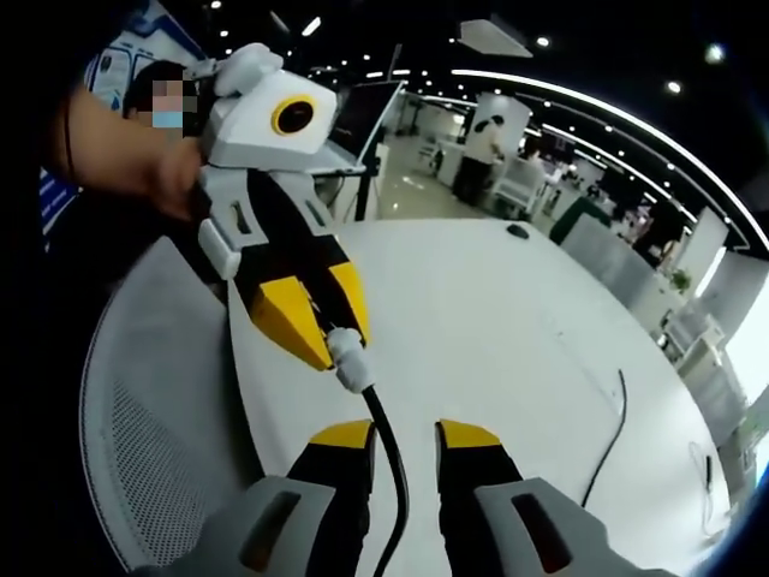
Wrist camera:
How much is the width of the gland in cm? Tell me briefly. Edge to edge, the gland spans 1.7 centimetres.
Can you estimate how long the gland is in cm? Tell me briefly. Lengthwise, the gland comes in at around 3.3 centimetres.
Find the distance between the gland and the camera. Use cm. Tell me briefly. The depth of the gland is 11.7 centimetres.
